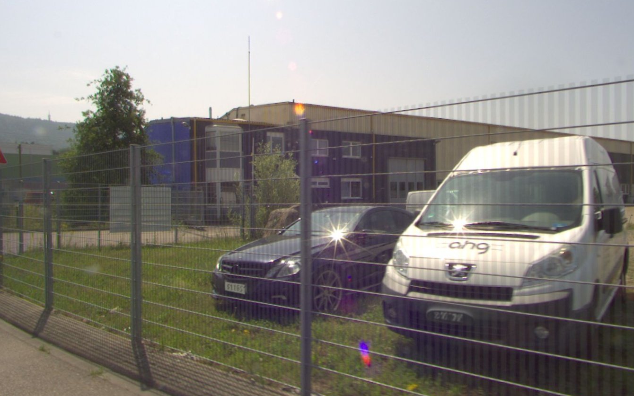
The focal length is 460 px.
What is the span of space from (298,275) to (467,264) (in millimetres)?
2356

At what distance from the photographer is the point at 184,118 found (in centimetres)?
3147

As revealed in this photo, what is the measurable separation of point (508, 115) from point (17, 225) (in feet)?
25.7

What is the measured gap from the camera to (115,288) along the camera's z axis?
7758mm

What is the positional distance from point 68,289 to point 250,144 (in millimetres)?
25353

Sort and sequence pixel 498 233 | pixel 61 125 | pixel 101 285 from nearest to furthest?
pixel 498 233
pixel 101 285
pixel 61 125

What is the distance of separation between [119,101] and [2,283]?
25125mm

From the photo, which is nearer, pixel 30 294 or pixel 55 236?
pixel 55 236

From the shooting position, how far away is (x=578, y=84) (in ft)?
8.08

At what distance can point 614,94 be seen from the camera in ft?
7.88

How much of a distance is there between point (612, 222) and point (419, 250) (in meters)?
1.83

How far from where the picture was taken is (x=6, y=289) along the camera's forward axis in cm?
806

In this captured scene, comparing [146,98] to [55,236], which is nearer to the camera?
[55,236]

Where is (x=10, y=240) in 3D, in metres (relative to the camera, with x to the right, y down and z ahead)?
(-5.22, 0.70, 8.01)

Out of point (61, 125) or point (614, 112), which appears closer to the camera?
point (614, 112)

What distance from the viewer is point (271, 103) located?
3688 cm

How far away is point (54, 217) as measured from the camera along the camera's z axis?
261 inches

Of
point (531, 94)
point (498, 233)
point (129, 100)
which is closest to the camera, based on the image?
point (531, 94)

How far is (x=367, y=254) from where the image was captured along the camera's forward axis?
3117mm

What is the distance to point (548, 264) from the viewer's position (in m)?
3.77

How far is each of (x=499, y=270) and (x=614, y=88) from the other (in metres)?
1.74

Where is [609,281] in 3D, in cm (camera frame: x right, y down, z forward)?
(281, 77, 442)

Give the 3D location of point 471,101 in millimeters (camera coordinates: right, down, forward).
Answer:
(931, -561, 2775)
